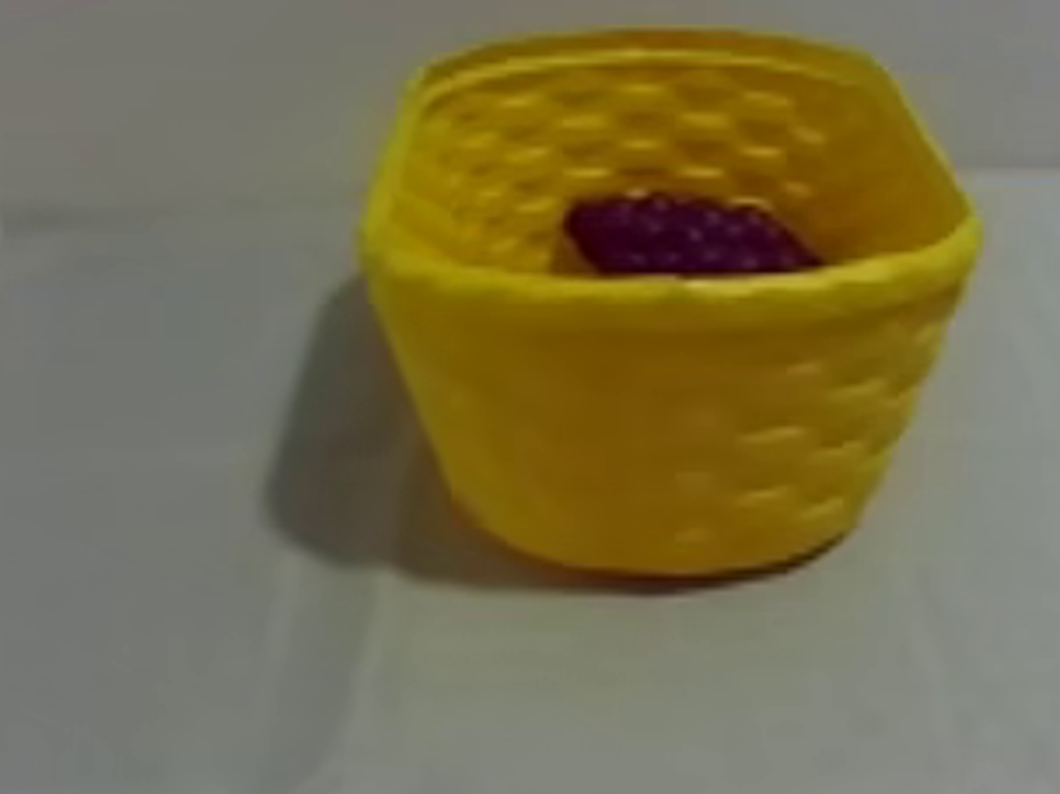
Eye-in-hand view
| width of the yellow basket in scene | 17.4 centimetres |
| the yellow basket distance to camera | 37.3 centimetres |
